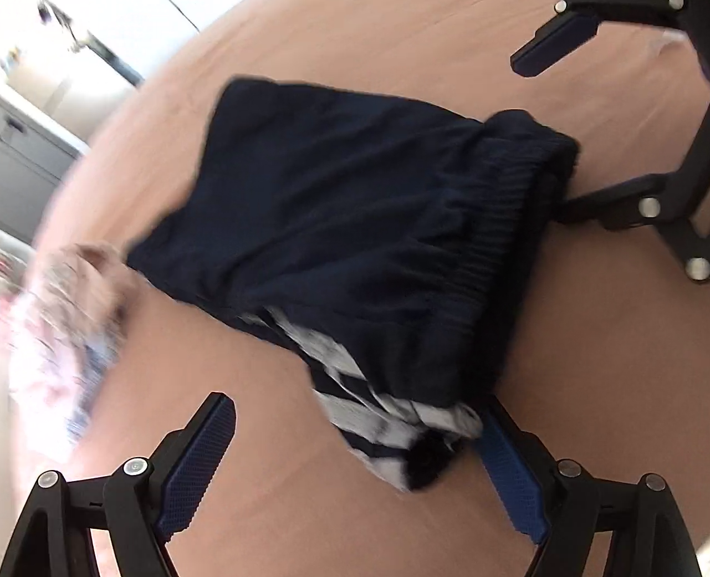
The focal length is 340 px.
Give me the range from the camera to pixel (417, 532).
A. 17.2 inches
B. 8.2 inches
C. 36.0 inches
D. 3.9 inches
D
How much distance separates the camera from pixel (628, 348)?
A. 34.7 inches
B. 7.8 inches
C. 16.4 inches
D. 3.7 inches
D
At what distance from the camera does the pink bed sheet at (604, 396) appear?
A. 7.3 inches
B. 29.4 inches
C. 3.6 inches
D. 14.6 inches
C
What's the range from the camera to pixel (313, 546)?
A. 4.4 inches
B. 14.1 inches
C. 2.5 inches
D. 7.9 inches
A
